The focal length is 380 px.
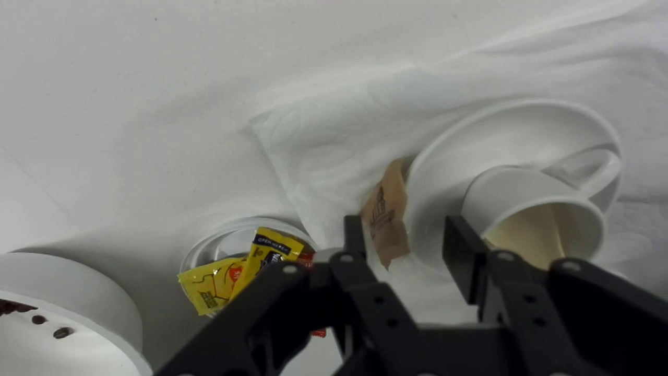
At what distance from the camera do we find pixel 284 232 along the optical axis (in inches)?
8.82

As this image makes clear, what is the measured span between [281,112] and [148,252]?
0.132 m

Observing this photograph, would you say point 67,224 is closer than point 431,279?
Yes

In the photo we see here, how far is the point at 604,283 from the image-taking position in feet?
0.360

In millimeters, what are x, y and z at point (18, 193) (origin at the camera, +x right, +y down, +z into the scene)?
(-176, 2, 212)

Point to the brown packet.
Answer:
(389,213)

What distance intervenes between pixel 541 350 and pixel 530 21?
15.1cm

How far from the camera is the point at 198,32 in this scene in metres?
0.169

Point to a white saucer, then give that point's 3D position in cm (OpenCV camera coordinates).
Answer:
(517, 120), at (8.7, -3.3, 18.4)

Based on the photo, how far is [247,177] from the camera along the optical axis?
213 millimetres

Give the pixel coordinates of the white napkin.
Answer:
(324,151)

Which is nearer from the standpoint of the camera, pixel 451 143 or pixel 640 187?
pixel 451 143

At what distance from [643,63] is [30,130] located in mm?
301

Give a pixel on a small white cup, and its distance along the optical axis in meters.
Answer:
[522,188], 0.172 meters

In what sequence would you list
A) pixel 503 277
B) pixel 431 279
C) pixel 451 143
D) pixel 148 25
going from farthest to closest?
1. pixel 431 279
2. pixel 451 143
3. pixel 148 25
4. pixel 503 277

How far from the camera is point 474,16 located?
170 millimetres

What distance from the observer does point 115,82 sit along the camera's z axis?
18.0 centimetres

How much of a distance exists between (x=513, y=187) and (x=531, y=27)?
0.239ft

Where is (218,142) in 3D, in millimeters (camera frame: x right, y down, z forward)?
(-61, -24, 200)

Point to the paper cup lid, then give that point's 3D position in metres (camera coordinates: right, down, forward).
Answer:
(237, 227), at (-0.059, 0.023, 0.231)

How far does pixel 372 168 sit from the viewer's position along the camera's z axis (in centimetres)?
21.2

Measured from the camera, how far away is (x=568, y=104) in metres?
0.174
